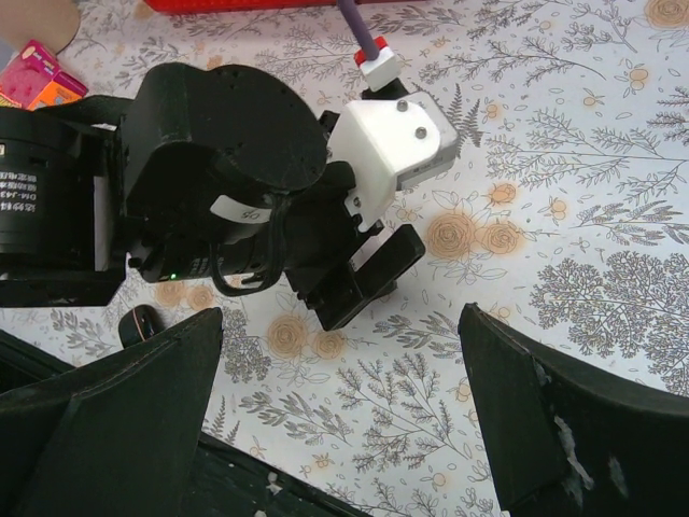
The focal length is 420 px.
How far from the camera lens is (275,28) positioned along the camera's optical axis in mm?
489

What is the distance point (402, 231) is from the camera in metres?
0.254

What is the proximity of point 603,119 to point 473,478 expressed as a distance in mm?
306

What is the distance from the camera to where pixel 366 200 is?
0.238 meters

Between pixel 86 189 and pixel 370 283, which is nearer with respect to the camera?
pixel 86 189

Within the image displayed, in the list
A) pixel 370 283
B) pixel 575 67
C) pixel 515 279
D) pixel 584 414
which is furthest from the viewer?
pixel 575 67

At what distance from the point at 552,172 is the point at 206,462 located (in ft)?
1.302

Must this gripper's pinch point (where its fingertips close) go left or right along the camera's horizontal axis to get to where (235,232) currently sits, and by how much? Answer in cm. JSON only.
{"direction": "left", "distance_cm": 4.7}

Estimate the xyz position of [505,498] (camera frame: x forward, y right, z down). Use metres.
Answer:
(0.108, 0.041, 0.061)

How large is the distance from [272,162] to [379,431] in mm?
260

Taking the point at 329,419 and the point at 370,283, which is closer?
the point at 370,283

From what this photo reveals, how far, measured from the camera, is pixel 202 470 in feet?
1.259

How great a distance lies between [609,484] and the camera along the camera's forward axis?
67mm

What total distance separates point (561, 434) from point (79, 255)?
0.586 feet

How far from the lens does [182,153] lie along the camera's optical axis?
14.4 cm

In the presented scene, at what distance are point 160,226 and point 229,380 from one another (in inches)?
9.76

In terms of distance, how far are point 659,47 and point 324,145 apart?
344mm

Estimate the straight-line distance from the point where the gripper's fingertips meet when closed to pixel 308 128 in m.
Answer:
0.078

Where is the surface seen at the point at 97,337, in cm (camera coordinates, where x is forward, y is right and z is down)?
(45.8, -27.1, 8.1)

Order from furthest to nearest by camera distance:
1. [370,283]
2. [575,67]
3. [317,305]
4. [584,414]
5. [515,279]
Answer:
[575,67]
[515,279]
[317,305]
[370,283]
[584,414]

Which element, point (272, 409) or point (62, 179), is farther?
point (272, 409)

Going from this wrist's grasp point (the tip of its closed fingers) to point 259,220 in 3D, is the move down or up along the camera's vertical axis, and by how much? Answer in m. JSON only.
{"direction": "up", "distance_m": 0.037}

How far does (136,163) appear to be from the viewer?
6.15 inches

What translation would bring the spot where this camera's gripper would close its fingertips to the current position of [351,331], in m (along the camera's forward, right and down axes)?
(0.221, 0.007, 0.040)

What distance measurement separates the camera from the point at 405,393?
13.50 inches

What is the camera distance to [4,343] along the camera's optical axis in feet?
1.629

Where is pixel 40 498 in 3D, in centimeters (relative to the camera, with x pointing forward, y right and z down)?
(6.4, -4.7, 3.6)
